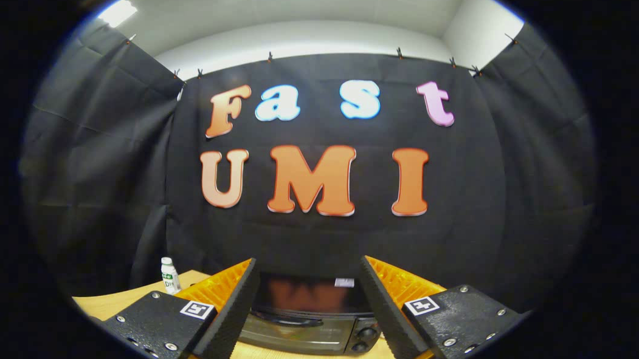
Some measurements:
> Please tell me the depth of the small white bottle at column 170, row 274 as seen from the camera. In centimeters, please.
38.6 centimeters
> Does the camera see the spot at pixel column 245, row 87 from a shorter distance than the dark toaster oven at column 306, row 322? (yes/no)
no
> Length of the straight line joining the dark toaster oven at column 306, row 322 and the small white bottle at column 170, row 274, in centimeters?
43.0 centimeters
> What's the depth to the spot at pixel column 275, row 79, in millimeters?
902 millimeters
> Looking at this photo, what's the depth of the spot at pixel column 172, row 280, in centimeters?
38.4 centimeters
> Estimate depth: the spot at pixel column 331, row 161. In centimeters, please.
76.8 centimeters
